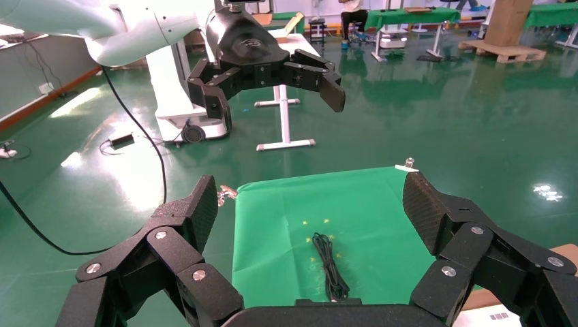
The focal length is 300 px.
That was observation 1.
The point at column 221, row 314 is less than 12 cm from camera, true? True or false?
true

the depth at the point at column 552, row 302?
Depth: 8 cm.

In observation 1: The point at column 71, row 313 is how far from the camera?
7 cm, roughly.

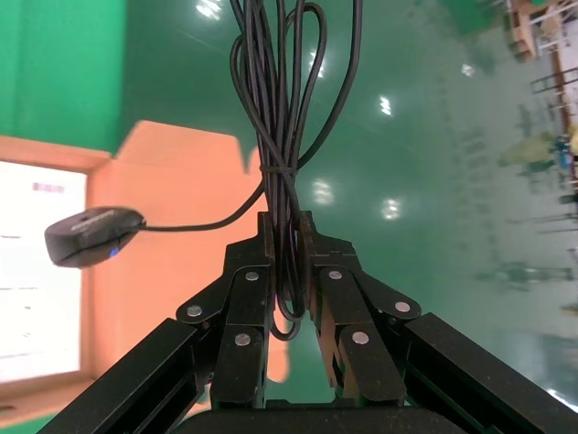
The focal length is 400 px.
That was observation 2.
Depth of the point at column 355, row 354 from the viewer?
I'd say 8 cm.

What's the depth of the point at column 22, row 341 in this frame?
37 cm or so.

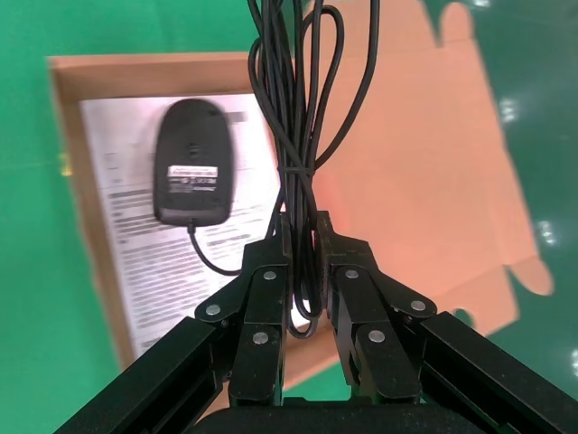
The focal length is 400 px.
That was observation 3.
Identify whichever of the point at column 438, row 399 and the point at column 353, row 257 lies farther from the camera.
Looks like the point at column 353, row 257.

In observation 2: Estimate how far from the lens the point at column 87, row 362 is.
41 cm or so.

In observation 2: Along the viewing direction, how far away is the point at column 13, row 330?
About 37 cm.

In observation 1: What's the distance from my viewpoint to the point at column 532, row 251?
I'd estimate 9 cm.

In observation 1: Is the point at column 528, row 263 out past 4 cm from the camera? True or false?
true

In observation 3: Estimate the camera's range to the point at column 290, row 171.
About 14 cm.

